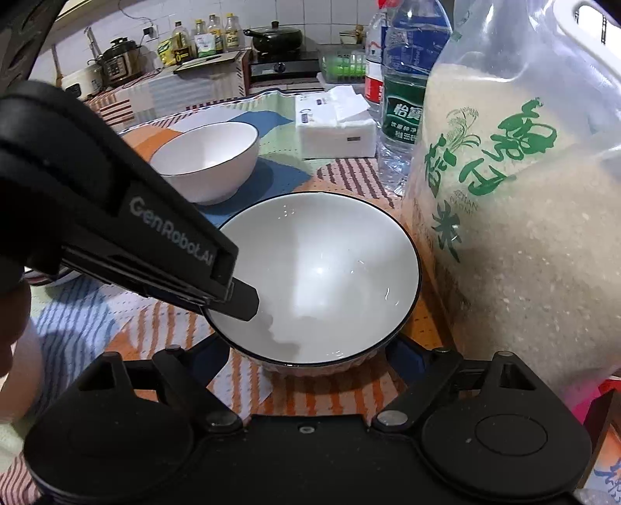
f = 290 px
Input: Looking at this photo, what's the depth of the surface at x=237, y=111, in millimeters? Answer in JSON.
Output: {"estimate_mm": 487}
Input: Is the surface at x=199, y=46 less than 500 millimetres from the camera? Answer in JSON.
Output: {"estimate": false}
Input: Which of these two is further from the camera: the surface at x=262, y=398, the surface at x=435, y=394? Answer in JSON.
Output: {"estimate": "surface at x=262, y=398"}
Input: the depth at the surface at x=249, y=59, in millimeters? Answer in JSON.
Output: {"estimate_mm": 1091}
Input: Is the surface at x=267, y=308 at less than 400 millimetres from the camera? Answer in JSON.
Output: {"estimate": true}
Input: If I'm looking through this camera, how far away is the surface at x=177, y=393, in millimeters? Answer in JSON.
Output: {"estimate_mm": 64}
